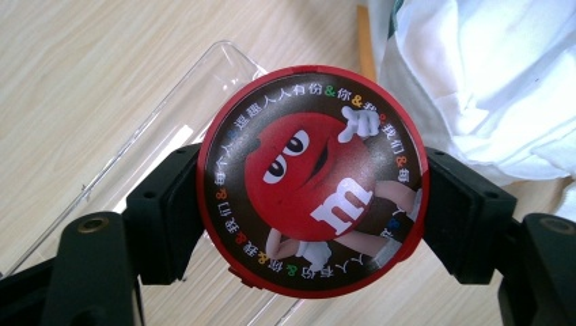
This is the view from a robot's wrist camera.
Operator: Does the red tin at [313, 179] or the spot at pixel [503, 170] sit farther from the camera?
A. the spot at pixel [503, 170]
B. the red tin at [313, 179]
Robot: A. the spot at pixel [503, 170]
